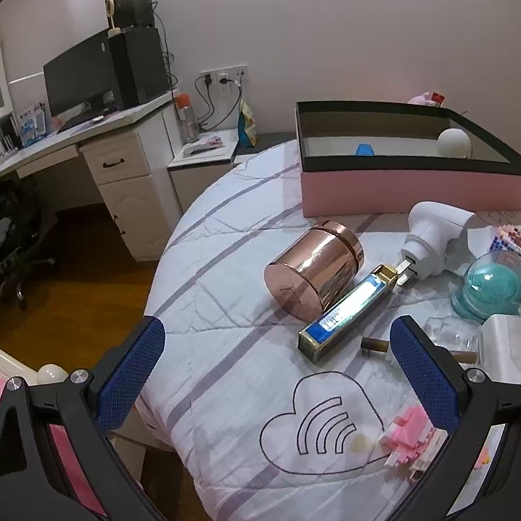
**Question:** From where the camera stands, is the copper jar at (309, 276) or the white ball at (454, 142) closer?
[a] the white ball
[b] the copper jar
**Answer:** b

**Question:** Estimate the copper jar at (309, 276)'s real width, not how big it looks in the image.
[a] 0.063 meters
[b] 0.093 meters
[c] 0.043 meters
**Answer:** c

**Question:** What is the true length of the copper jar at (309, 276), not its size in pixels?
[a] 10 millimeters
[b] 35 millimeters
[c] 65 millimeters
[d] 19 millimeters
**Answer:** c

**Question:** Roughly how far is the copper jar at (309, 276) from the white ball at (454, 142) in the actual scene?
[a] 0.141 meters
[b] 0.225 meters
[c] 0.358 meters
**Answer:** b

